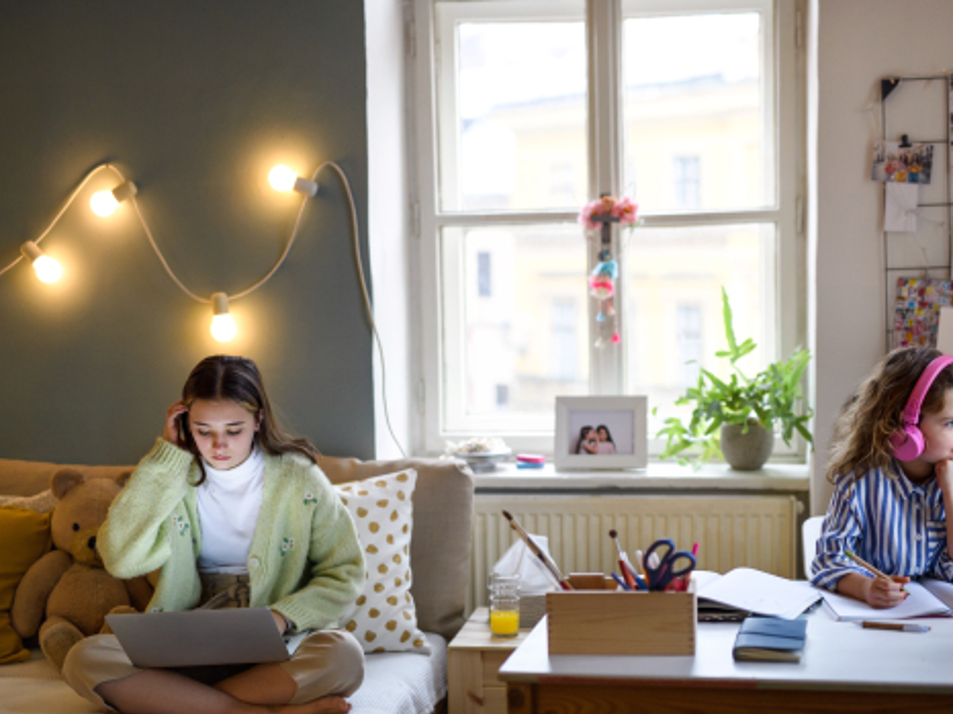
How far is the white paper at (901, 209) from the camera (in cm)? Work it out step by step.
Endpoints: (901, 182), (901, 231)
Real size ~ 12.4 cm
Apparent size = 231 - 182 = 49 px
Focal length ~ 940 px
Depth = focal length * real size / apparent size = 940 * 12.4 / 49 = 237.9 cm
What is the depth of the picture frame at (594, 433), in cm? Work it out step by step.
Endpoints: (554, 433), (647, 433)
Real size ~ 26.8 cm
Apparent size = 647 - 554 = 93 px
Depth = focal length * real size / apparent size = 940 * 26.8 / 93 = 270.9 cm
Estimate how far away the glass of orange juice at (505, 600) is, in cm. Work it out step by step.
Endpoints: (502, 575), (504, 636)
Real size ~ 14.2 cm
Apparent size = sqrt((504 - 502)**2 + (636 - 575)**2) = 61 px
Depth = focal length * real size / apparent size = 940 * 14.2 / 61 = 218.8 cm
